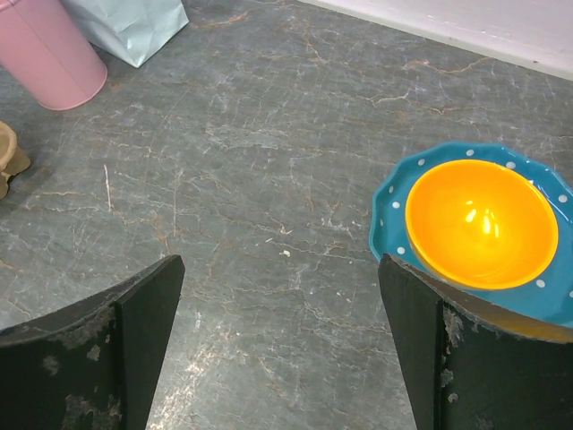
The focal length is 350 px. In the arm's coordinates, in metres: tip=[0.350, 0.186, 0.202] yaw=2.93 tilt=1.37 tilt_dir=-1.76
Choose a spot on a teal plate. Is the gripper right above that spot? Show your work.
Teal plate: pixel (543, 299)
Spot straight below the gripper: (303, 339)
Gap right in the picture ≈ 0.208 m
Gap up in the picture ≈ 0.024 m
Picture right, in the arm's axes = (cos(yaw), sin(yaw)) = (cos(2.93), sin(2.93)) = (-0.978, 0.210)
Picture up, in the arm's axes = (-sin(yaw), cos(yaw)) = (-0.210, -0.978)
Move = gap right · picture right + gap up · picture up = 0.208 · (-0.978, 0.210) + 0.024 · (-0.210, -0.978) = (-0.208, 0.020) m
Goal = tip + move = (0.350, 0.186) + (-0.208, 0.020) = (0.142, 0.206) m
Length of the move = √((-0.208)² + 0.020²) = 0.209 m
Lined up (within 0.02 m)? 0.209 ≥ 0.02, so no
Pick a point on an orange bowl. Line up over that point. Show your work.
Orange bowl: pixel (482, 228)
Spot straight below the gripper: (303, 339)
Gap right in the picture ≈ 0.158 m
Gap up in the picture ≈ 0.078 m
Picture right, in the arm's axes = (cos(yaw), sin(yaw)) = (cos(2.93), sin(2.93)) = (-0.978, 0.210)
Picture up, in the arm's axes = (-sin(yaw), cos(yaw)) = (-0.210, -0.978)
Move = gap right · picture right + gap up · picture up = 0.158 · (-0.978, 0.210) + 0.078 · (-0.210, -0.978) = (-0.171, -0.043) m
Goal = tip + move = (0.350, 0.186) + (-0.171, -0.043) = (0.179, 0.143) m
Length of the move = √((-0.171)² + (-0.043)²) = 0.176 m
Lined up to begin with (within 0.02 m)? 0.176 ≥ 0.02, so no
